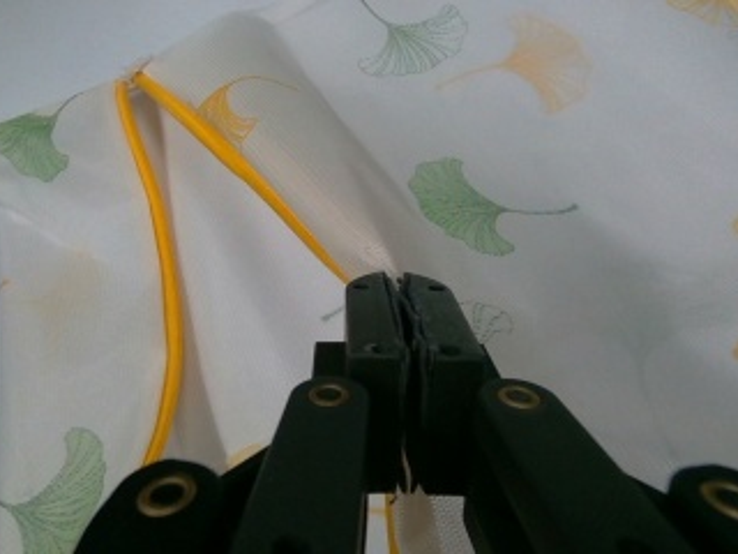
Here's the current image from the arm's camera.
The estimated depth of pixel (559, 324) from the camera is 16.9 cm.
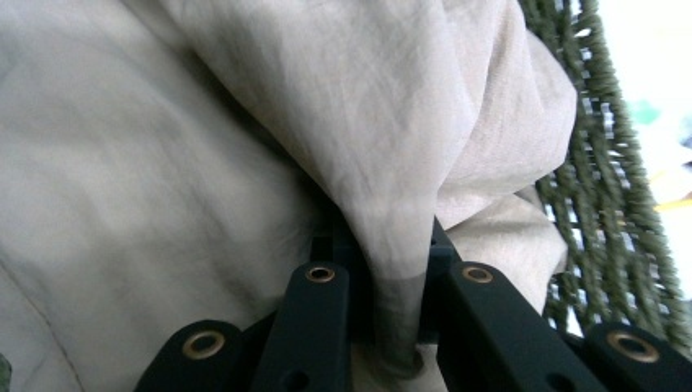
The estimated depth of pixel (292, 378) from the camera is 5.0 cm.
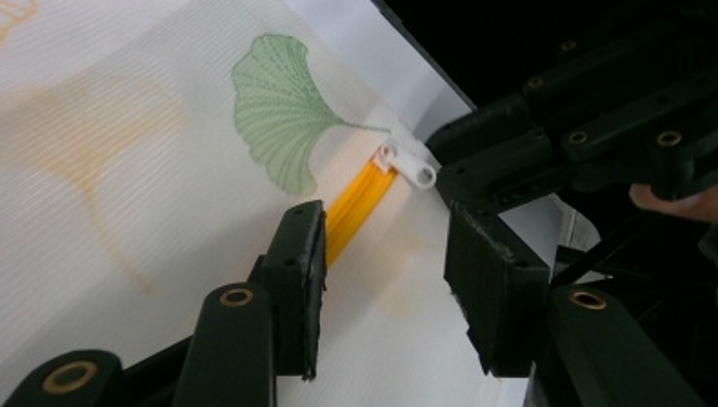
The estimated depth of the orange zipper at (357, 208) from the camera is 13.4 cm.
